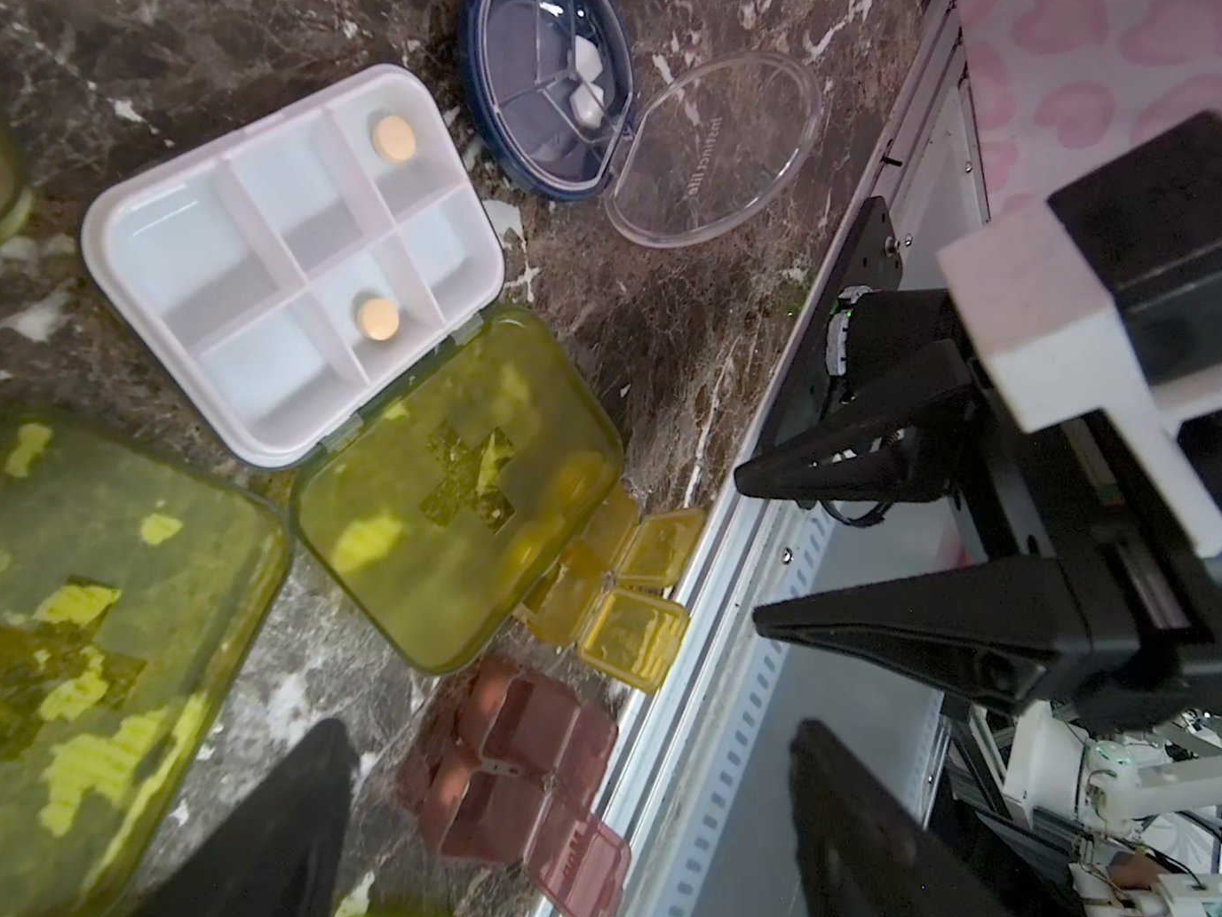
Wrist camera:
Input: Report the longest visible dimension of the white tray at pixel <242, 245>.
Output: 93mm
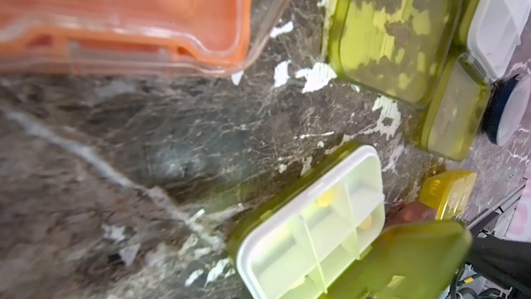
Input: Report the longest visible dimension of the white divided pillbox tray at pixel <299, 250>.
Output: 91mm
